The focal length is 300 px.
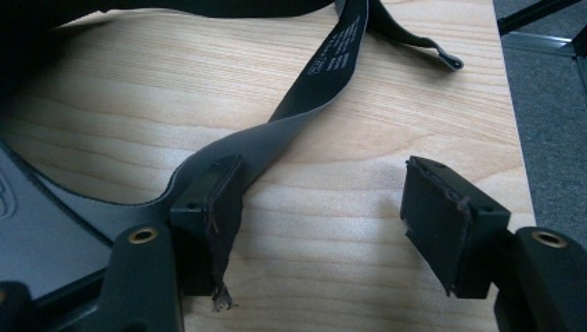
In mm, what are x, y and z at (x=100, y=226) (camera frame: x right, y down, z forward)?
(-53, 17, 82)

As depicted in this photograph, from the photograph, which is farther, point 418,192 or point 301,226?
point 301,226

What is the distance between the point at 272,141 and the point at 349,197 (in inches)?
1.38

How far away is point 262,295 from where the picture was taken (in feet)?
0.313

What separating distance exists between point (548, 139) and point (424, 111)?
0.992 m

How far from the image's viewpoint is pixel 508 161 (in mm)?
119

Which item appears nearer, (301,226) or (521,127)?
(301,226)

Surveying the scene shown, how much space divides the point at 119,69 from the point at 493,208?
16.0 cm

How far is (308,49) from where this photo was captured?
0.499 ft

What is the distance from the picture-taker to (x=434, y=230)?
7.7cm

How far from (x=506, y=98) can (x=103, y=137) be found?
0.581 ft

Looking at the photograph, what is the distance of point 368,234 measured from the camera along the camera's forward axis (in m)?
0.105

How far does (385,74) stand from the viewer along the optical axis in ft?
0.468

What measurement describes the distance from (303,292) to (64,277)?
2.72 inches

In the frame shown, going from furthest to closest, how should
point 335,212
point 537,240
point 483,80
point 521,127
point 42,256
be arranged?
point 521,127, point 483,80, point 335,212, point 42,256, point 537,240

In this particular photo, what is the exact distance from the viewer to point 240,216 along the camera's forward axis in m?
0.103

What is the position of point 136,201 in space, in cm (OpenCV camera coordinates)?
(-5.8, 1.3, 11.1)

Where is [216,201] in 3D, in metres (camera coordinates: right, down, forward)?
(-0.018, 0.008, 0.071)

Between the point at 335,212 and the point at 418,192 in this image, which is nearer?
the point at 418,192

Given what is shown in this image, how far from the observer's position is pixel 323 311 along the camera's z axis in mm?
93

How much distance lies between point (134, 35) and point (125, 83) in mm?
35

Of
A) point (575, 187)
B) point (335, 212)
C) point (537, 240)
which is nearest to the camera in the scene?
point (537, 240)

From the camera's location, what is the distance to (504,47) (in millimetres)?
1041
